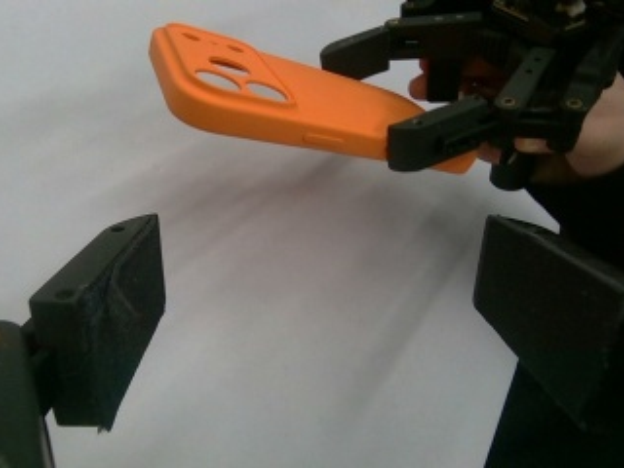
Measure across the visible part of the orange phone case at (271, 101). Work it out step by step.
True size ≈ 9.5 cm
Edge pixels: (153, 62), (385, 139)
Apparent size = √((385 - 153)² + (139 - 62)²) = 244 px
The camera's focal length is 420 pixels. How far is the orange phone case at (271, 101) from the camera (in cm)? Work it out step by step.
Depth = focal length · true size / apparent size = 420 · 9.5 / 244 = 16.4 cm
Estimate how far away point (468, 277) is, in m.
0.303
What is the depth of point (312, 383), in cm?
21.8
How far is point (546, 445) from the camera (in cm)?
26.4
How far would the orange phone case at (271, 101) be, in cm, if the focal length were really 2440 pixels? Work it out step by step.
Depth = focal length · true size / apparent size = 2440 · 9.5 / 244 = 95.0 cm
